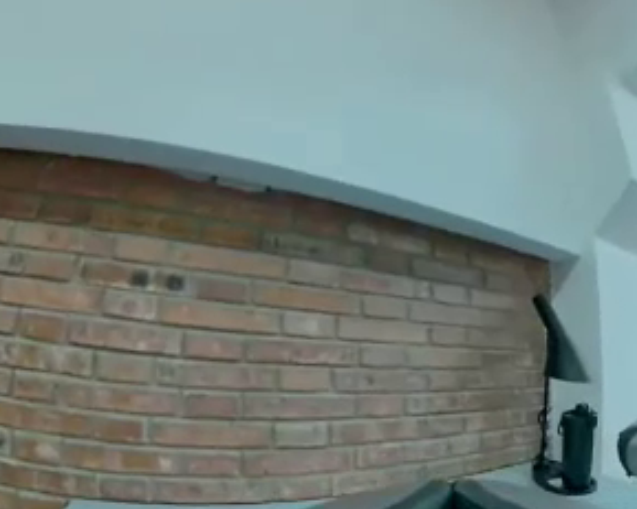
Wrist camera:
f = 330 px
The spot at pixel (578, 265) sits 81.8 cm from the camera.
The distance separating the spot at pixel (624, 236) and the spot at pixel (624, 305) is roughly 23.7 cm.
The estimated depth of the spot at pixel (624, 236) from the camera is 77.8 cm.
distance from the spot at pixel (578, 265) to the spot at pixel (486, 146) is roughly 48.3 cm
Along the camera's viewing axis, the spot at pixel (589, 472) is 46.8 cm out.
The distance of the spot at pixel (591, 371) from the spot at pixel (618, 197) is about 54.2 cm.
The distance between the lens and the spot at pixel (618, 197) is 70.8 cm.
